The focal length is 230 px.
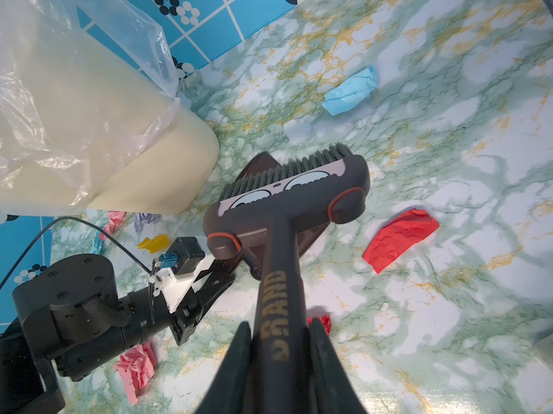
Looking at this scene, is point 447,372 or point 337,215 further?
point 447,372

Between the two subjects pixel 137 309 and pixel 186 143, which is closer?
pixel 137 309

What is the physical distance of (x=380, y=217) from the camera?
0.990 feet

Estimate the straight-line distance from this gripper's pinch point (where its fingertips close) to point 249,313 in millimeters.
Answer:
292

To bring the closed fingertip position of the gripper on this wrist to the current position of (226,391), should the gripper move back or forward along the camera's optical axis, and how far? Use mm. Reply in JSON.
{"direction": "back", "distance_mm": 37}

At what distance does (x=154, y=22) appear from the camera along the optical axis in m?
0.256

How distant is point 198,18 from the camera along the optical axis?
0.403 metres

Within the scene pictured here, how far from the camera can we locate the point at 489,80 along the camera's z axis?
0.881 feet

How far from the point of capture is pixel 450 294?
260mm

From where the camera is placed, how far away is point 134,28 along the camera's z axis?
24.9 cm

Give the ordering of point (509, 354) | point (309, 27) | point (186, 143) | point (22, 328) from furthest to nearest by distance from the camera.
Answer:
point (309, 27) > point (186, 143) > point (509, 354) > point (22, 328)

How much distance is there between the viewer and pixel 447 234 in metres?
0.268

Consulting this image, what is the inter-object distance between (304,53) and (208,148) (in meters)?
0.222

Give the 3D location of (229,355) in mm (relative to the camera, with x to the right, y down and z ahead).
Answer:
(-14, 42, 72)

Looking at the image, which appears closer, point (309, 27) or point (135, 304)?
point (135, 304)

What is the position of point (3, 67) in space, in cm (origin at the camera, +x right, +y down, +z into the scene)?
(-20.6, -9.8, 17.1)

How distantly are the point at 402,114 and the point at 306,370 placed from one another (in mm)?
325

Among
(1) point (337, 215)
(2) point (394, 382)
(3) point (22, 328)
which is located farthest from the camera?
(2) point (394, 382)

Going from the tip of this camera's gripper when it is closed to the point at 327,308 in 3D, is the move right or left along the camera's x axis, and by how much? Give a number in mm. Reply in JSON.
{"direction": "right", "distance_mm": 70}

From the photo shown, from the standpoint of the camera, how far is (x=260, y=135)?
0.402 meters

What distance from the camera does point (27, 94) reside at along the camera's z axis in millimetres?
182

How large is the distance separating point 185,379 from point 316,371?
0.441m

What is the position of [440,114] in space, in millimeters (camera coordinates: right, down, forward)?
(204, -109, 287)

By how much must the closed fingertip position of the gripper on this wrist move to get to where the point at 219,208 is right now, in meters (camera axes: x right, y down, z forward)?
(-0.044, -0.047, 0.090)

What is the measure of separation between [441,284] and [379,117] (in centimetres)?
21.0

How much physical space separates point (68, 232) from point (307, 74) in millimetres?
742

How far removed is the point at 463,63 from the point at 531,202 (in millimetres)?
171
